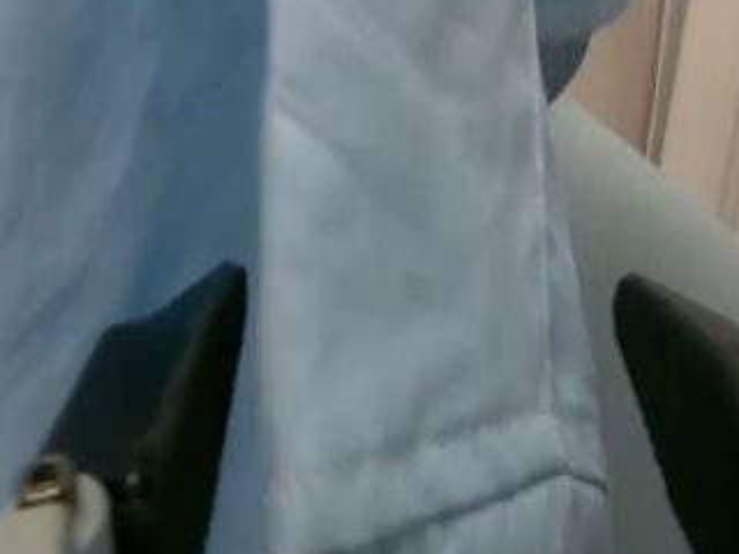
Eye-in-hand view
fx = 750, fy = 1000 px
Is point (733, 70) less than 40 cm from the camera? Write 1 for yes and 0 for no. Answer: 0
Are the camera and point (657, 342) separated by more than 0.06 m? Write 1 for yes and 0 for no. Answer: 1
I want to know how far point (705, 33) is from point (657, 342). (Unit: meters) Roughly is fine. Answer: Looks like 0.96 m.
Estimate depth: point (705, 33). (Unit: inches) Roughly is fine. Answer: I'd estimate 38 in.
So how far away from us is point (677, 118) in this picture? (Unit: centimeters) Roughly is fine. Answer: Close to 100 cm.
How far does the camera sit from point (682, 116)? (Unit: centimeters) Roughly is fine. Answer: It's 100 cm away.
